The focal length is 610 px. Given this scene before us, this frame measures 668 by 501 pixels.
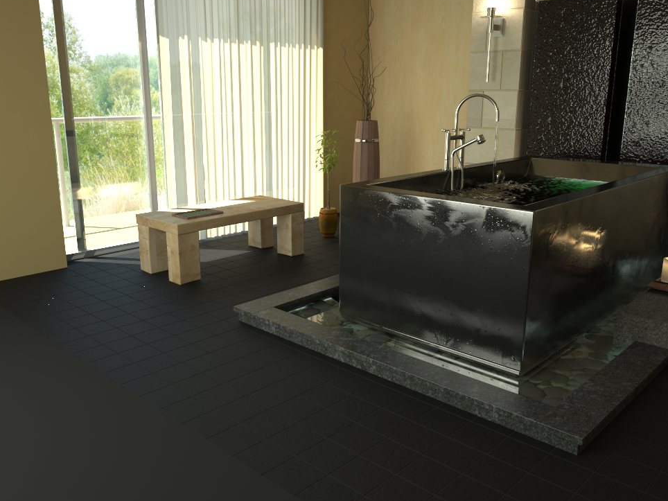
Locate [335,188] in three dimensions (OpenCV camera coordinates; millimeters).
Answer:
(10, -632, 6288)

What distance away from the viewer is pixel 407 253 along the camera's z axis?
2961 millimetres

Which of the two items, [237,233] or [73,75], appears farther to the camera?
[237,233]

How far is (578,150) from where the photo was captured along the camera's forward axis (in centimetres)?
470

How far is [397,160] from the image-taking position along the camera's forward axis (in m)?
6.29

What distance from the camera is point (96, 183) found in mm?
4605

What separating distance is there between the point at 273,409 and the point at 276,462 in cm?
36

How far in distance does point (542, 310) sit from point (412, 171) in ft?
11.9

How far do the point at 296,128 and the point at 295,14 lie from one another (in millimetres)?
997

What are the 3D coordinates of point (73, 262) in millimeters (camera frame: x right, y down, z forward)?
(-1912, 91, 4496)

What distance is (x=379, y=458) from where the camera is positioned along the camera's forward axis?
2.11 m

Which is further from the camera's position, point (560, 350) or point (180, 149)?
point (180, 149)

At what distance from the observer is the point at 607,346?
301cm

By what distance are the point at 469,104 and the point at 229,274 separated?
2.56m

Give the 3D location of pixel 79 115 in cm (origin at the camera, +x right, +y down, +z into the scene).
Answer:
(-184, -98, 442)

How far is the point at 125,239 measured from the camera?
4857mm

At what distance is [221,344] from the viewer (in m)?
3.05

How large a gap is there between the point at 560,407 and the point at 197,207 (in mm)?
2983

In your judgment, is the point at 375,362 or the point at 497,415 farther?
the point at 375,362

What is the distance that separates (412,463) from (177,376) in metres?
1.15

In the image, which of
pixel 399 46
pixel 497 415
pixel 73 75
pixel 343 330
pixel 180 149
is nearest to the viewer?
pixel 497 415

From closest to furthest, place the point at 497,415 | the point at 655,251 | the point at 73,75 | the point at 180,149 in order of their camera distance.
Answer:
the point at 497,415
the point at 655,251
the point at 73,75
the point at 180,149

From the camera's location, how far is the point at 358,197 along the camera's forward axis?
311 cm
